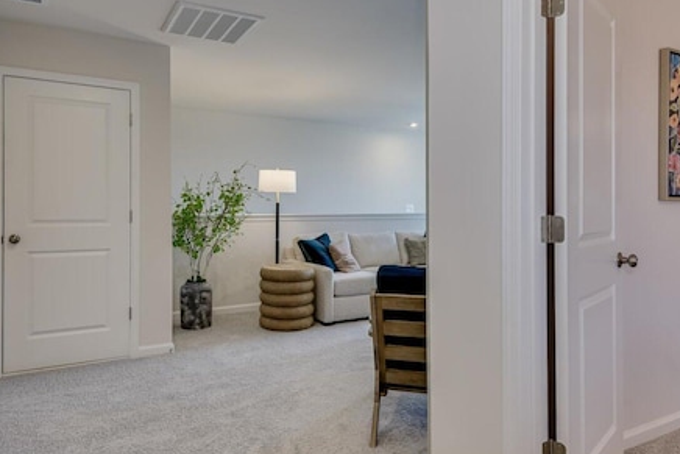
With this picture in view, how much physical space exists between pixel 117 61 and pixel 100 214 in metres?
1.10

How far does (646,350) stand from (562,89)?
1.47m

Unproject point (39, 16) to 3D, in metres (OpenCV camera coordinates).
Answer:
(-1.90, -1.33, 2.99)

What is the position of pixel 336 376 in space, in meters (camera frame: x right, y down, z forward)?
(-0.03, 0.96, 3.27)

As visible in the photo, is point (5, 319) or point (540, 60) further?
point (5, 319)

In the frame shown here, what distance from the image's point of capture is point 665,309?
8.06ft

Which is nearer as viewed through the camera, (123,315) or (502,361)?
(502,361)

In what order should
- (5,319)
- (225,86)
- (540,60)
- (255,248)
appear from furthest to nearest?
1. (255,248)
2. (225,86)
3. (5,319)
4. (540,60)

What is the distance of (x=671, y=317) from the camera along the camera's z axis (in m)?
2.49

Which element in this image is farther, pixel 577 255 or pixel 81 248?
pixel 81 248

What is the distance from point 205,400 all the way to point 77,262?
1.39 meters

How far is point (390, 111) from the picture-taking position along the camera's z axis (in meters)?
5.77

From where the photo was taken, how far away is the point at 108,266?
11.4ft

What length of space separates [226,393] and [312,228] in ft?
10.2

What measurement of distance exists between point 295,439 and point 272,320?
2221 millimetres

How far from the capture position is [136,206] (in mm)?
3549

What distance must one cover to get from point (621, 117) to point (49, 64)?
337 centimetres

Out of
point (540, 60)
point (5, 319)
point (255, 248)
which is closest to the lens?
point (540, 60)

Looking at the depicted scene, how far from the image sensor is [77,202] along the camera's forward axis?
3.34 meters

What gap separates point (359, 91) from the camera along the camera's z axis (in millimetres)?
4836

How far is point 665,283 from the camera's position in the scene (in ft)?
8.04

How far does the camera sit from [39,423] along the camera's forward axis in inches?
98.0

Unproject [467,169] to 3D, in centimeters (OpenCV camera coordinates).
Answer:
(42, -20, 170)
